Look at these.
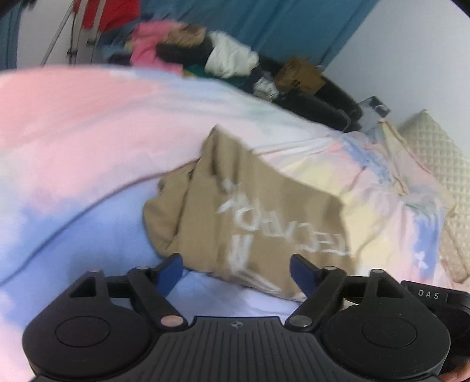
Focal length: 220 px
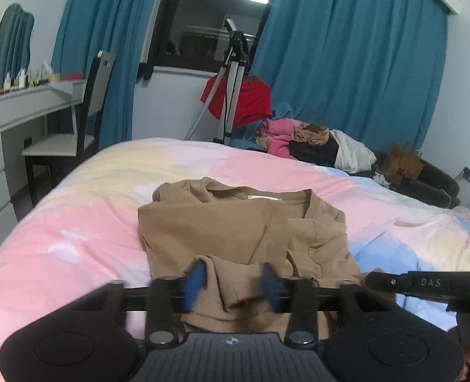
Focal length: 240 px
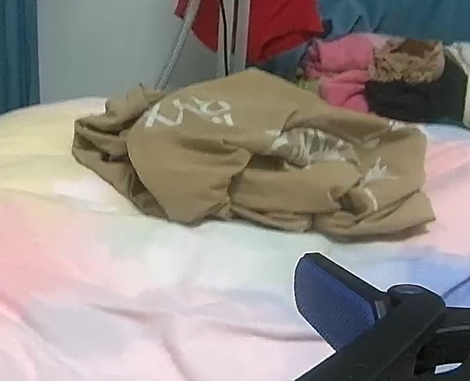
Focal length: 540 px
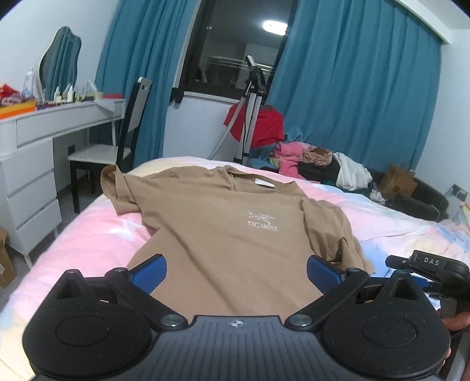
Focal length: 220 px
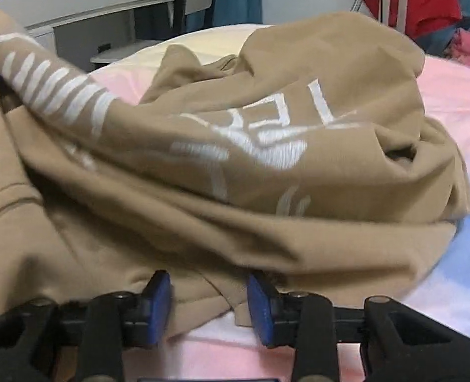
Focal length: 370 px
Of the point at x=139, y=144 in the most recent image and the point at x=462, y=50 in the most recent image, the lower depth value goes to the point at x=139, y=144 in the most recent image.
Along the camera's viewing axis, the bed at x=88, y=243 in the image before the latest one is 11 inches out.
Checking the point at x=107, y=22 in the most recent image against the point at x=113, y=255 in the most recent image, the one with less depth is the point at x=113, y=255 in the most recent image.
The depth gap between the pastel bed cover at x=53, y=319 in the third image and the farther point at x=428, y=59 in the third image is 39 inches.
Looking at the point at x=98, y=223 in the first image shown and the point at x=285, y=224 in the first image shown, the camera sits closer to the point at x=98, y=223 in the first image shown.
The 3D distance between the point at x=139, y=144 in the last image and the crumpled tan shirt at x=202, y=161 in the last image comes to 1 inch.
